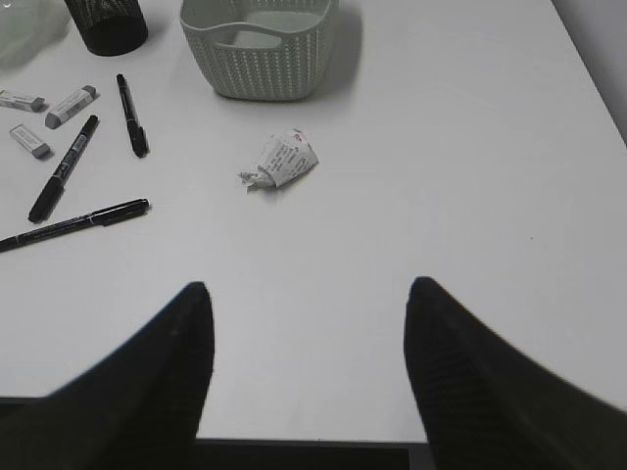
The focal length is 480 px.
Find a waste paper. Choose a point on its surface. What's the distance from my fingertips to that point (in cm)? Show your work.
Where the fingertips would meet: at (310, 317), depth ≈ 12.1 cm
Waste paper: at (278, 161), depth ≈ 42.6 cm
Forward = object depth - fingertip depth = 42.6 - 12.1 = 30.5 cm
Right of the fingertips ≈ -3.2 cm
Down from the fingertips ≈ -7.5 cm
Total distance = √(forward² + right² + down²) = √(30.5² + (-3.2)² + (-7.5)²) = 31.6 cm
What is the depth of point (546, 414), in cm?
6.7
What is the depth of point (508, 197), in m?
0.419
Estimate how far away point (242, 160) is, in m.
0.465
